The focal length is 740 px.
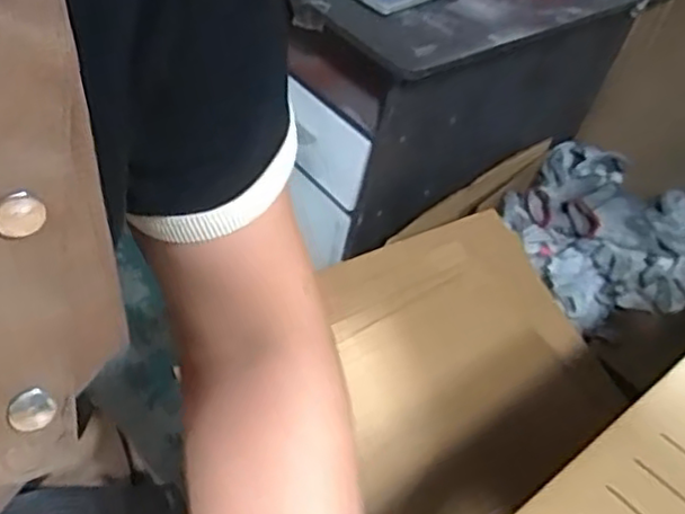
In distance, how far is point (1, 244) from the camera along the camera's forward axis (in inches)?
7.73

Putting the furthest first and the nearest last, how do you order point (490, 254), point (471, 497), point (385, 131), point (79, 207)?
point (490, 254), point (385, 131), point (471, 497), point (79, 207)

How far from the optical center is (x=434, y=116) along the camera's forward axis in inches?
41.61

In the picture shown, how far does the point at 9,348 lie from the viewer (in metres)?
0.212

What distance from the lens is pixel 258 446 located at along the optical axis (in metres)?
0.313

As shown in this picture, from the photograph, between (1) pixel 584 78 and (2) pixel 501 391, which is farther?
(1) pixel 584 78

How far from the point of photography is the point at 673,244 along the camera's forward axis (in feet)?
4.374

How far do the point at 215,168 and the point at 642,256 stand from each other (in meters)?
1.227

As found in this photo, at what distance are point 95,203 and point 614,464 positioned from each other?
43.6 centimetres

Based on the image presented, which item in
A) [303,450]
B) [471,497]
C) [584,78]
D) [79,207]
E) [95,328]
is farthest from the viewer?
[584,78]

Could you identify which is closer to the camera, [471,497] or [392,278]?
[471,497]

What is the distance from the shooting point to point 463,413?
98.7 cm

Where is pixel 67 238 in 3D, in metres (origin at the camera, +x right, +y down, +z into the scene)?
(-0.081, -0.005, 0.211)

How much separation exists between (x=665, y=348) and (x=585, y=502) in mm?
743

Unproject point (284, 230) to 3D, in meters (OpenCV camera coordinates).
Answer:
(-0.027, -0.012, 0.338)

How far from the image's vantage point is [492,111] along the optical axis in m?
1.156

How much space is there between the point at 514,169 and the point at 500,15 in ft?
1.096

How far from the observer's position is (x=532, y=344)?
1.081m

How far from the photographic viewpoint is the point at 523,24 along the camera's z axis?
1.053 m

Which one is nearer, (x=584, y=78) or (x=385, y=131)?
(x=385, y=131)

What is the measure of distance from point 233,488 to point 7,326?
0.443ft

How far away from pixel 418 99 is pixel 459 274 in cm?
29.4

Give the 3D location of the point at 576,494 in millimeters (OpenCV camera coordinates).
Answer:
(148, 151, 507)
